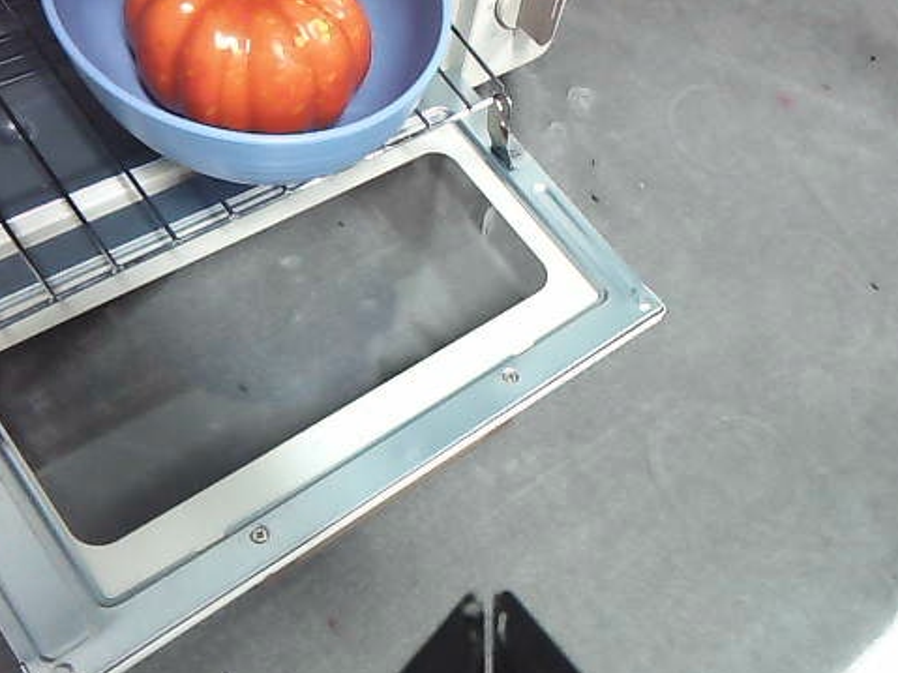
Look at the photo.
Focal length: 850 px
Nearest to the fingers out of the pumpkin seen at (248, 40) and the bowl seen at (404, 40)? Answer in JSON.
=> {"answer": "pumpkin"}
